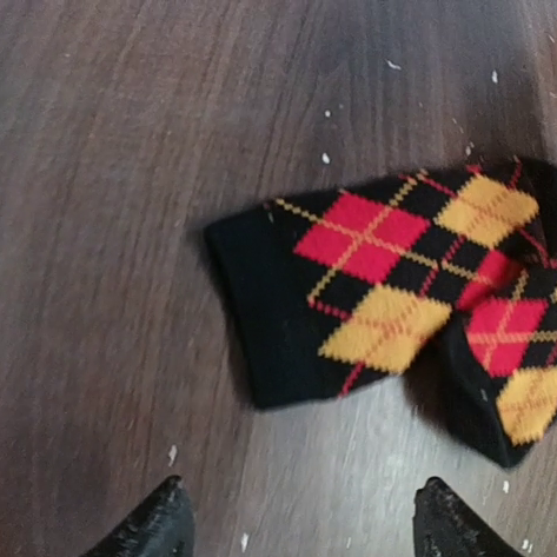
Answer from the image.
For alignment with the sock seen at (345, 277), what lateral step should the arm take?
Right 1.5cm.
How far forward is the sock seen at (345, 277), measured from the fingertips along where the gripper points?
7.6cm.
